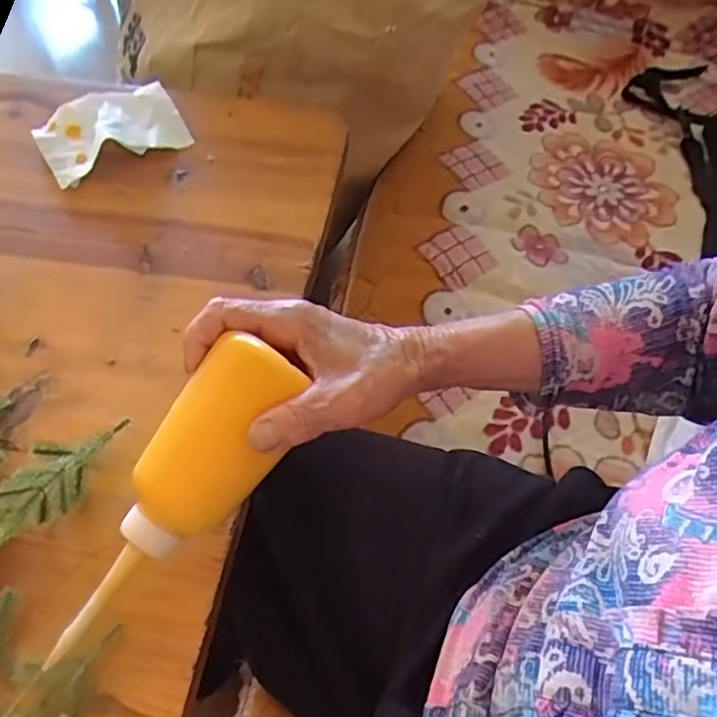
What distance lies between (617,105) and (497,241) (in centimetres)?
31.4

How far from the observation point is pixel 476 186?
73.4 centimetres

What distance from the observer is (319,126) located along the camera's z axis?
20.50 inches

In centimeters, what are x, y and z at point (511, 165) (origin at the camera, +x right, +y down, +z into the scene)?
(18.7, -23.5, 76.1)

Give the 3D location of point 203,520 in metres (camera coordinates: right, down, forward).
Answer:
(-0.076, 0.079, 0.306)

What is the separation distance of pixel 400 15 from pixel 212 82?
20.9 centimetres

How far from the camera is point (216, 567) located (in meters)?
0.349

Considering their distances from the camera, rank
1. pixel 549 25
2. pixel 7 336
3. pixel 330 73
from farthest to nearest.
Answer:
pixel 549 25
pixel 330 73
pixel 7 336

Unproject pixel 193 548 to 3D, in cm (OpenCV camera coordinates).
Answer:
(-9.4, 10.8, 35.5)

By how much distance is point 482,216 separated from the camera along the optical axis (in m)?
0.714

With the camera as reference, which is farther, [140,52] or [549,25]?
[549,25]

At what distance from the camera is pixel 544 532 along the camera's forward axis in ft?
1.362

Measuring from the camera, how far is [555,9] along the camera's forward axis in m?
0.926

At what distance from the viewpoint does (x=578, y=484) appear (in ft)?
1.506

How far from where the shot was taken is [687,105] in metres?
0.827

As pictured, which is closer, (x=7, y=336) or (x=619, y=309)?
(x=619, y=309)

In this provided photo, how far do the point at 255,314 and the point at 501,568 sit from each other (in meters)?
0.226

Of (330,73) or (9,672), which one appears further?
(330,73)

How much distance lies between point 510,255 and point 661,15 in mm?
465

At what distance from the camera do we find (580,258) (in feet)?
2.314

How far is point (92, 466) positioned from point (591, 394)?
0.306 metres

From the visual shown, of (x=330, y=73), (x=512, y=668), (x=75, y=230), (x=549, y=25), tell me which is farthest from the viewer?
(x=549, y=25)

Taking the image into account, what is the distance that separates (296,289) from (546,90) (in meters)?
0.564
